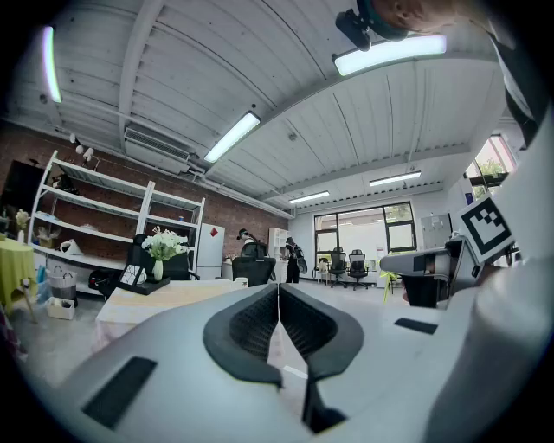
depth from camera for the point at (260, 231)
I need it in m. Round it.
The depth is 4.24 metres.
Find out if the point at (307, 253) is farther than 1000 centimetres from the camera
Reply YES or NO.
NO.
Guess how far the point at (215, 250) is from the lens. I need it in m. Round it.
It's about 2.39 metres away.
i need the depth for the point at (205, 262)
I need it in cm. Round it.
Approximately 221 centimetres.
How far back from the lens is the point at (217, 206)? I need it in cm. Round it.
It's roughly 319 centimetres from the lens.
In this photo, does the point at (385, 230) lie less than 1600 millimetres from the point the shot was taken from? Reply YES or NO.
NO.
